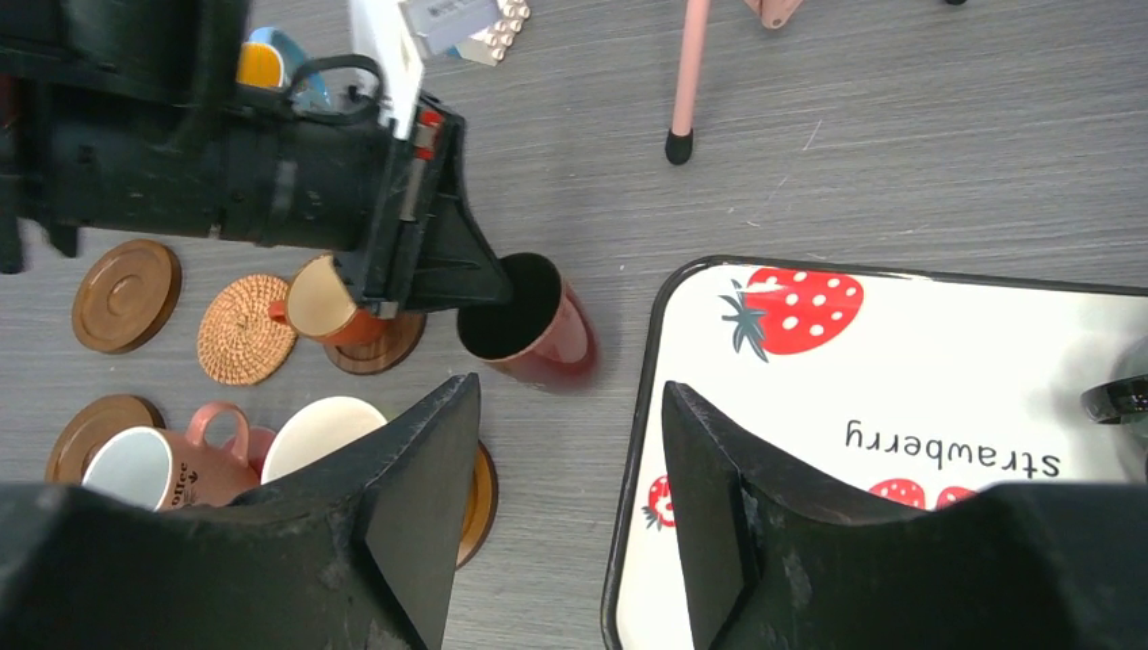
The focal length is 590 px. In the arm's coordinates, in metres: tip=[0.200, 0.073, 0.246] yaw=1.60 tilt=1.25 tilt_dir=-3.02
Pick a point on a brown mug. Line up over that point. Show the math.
Brown mug: at (532, 348)
Spot straight below the gripper: (674, 482)
Gap right in the picture ≈ -0.056 m
Gap up in the picture ≈ 0.057 m
Picture right, in the arm's axes = (cos(yaw), sin(yaw)) = (cos(1.60), sin(1.60)) = (-0.029, 1.000)
Picture up, in the arm's axes = (-sin(yaw), cos(yaw)) = (-1.000, -0.029)
Move = gap right × picture right + gap up × picture up = -0.056 × (-0.029, 1.000) + 0.057 × (-1.000, -0.029) = (-0.055, -0.058) m
Goal = tip + move = (0.200, 0.073) + (-0.055, -0.058) = (0.145, 0.015) m
Length of the move = √((-0.055)² + (-0.058)²) = 0.080 m
Lined up before the move (within 0.02 m)? 0.080 ≥ 0.02, so no
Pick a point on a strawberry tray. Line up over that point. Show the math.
Strawberry tray: at (910, 375)
Spot straight below the gripper: (674, 482)
Gap right in the picture ≈ 0.143 m
Gap up in the picture ≈ 0.058 m
Picture right, in the arm's axes = (cos(yaw), sin(yaw)) = (cos(1.60), sin(1.60)) = (-0.029, 1.000)
Picture up, in the arm's axes = (-sin(yaw), cos(yaw)) = (-1.000, -0.029)
Move = gap right × picture right + gap up × picture up = 0.143 × (-0.029, 1.000) + 0.058 × (-1.000, -0.029) = (-0.062, 0.141) m
Goal = tip + move = (0.200, 0.073) + (-0.062, 0.141) = (0.138, 0.214) m
Length of the move = √((-0.062)² + 0.141²) = 0.154 m
Lined up before the move (within 0.02 m)? 0.154 ≥ 0.02, so no
